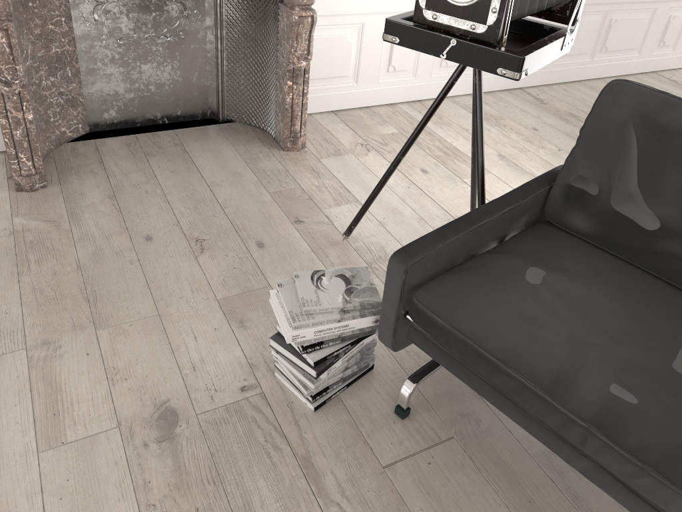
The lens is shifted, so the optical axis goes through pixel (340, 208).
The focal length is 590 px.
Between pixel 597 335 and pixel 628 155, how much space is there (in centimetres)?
62

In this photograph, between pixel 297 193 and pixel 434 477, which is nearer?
pixel 434 477

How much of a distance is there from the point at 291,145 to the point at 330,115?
0.59 m

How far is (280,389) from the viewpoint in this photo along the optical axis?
1909 millimetres

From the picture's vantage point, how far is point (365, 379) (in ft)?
6.48

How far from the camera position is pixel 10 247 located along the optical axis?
2.39 m

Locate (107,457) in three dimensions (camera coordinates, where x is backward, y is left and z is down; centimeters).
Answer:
(-165, 66, 70)

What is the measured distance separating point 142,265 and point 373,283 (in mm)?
1046

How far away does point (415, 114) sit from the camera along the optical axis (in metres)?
3.95

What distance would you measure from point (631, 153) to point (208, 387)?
1.51 m

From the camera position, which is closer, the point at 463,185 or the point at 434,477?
the point at 434,477

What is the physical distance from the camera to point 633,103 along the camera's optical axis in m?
1.81

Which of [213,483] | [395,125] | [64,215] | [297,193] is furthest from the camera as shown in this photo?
[395,125]

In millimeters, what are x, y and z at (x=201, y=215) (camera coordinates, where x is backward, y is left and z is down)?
(-2710, 642, 28)

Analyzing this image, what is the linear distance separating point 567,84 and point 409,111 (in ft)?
5.28

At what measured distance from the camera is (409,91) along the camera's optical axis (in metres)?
4.06

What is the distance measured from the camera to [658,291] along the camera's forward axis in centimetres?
171

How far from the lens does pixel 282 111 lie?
324cm

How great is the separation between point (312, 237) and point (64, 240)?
1042 mm

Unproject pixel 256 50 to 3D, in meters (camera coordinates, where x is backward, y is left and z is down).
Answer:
(-3.30, 0.48, -0.89)

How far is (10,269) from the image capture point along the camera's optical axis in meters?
2.28

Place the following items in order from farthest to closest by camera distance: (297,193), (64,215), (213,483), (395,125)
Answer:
(395,125) > (297,193) > (64,215) > (213,483)

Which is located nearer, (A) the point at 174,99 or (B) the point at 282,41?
(B) the point at 282,41
